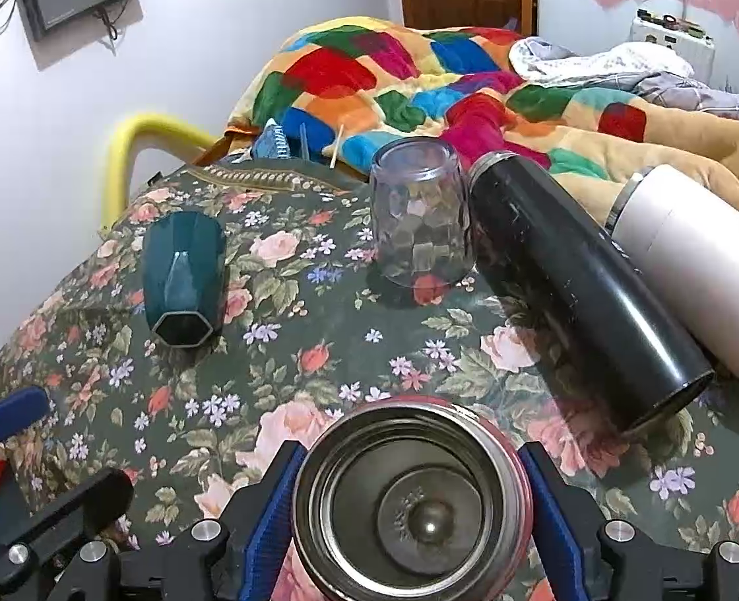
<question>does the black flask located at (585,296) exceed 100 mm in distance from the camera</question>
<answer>yep</answer>
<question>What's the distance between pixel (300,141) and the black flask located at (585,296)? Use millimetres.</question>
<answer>around 545 mm</answer>
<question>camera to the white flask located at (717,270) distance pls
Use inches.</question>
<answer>around 6.3 in</answer>
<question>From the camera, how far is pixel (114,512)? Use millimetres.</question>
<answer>around 101 mm</answer>
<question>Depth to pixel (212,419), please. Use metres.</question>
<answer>around 0.246 m</answer>
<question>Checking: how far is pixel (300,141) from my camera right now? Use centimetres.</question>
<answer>around 61.5 cm</answer>
